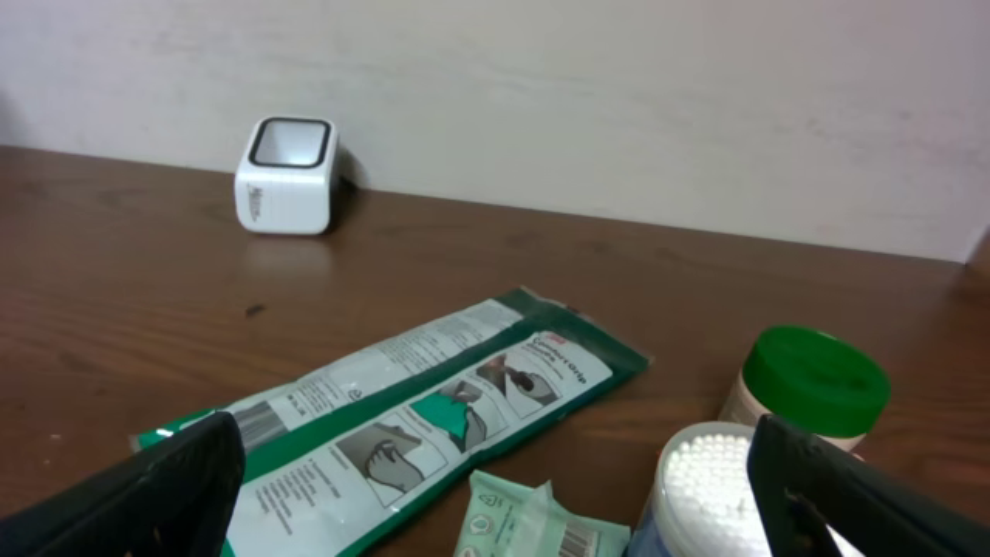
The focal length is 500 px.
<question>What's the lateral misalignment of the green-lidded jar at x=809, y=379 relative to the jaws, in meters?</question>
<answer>0.164 m right, approximately.</answer>
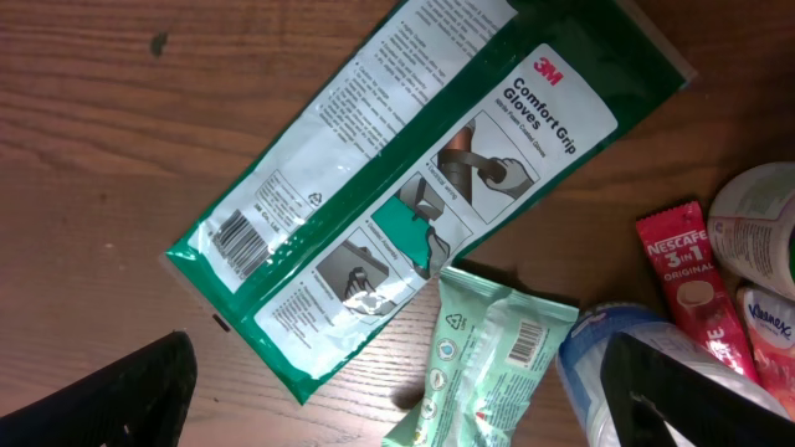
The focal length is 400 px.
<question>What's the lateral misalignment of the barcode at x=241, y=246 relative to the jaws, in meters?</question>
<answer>0.098 m left, approximately.</answer>
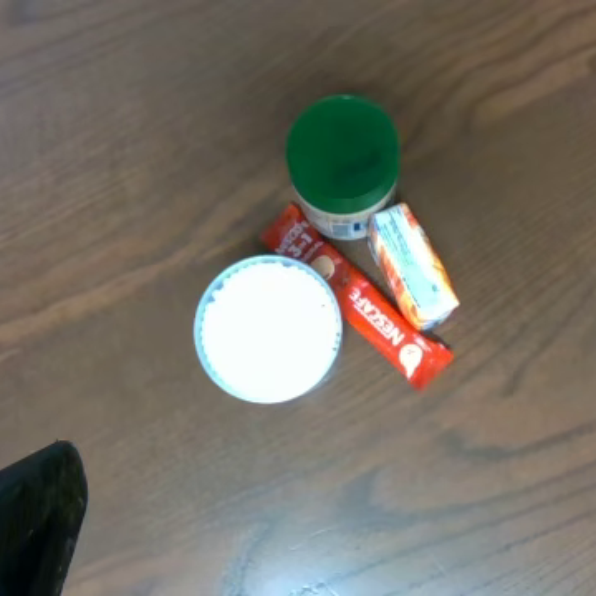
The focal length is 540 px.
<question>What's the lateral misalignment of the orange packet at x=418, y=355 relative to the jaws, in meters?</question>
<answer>0.043 m right, approximately.</answer>
